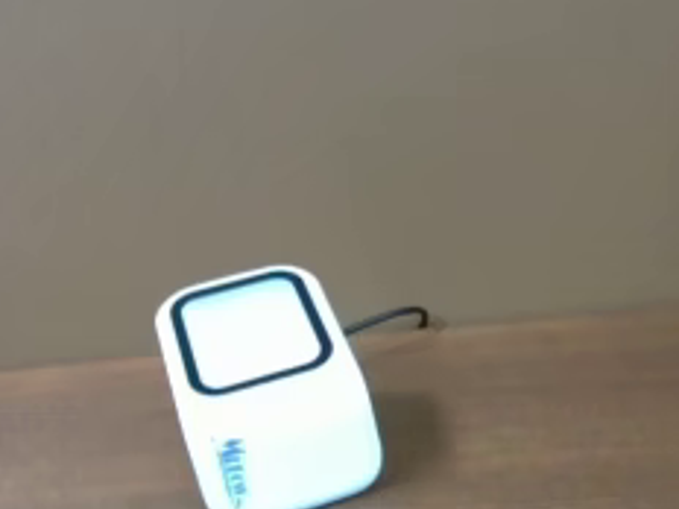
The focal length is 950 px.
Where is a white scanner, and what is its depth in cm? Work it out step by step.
Position in the image: (270, 396)
Edges: (178, 419), (357, 366)
Size in the image = sqrt((357 - 178)^2 + (419 - 366)^2) = 187 px
Actual size ≈ 8.9 cm
Depth = focal length * actual size / size in the image = 950 * 8.9 / 187 = 45.2 cm
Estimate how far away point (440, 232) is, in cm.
60.6
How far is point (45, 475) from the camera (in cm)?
53.9
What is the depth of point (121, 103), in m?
0.59
